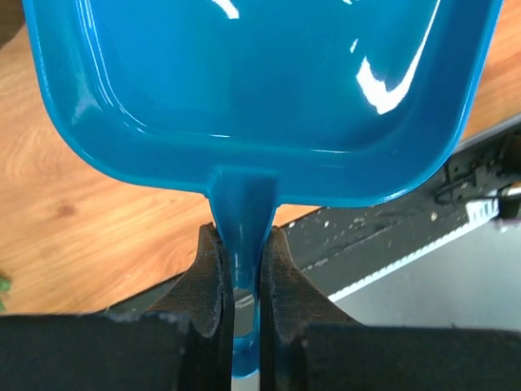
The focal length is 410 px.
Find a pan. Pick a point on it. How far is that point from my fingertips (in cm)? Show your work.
Where the fingertips would meet: pixel (248, 235), depth ≈ 14.9 cm
Pan: pixel (260, 50), depth ≈ 12.0 cm
Ahead = object depth − fingertip depth = 12.0 − 14.9 = -2.9 cm
Right of the fingertips ≈ 0.4 cm
Down from the fingertips ≈ -5.7 cm
Distance = √(ahead² + right² + down²) = √((-2.9)² + 0.4² + (-5.7)²) = 6.4 cm
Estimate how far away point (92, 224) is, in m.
0.404
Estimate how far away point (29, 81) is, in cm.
34.9
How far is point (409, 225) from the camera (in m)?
0.518
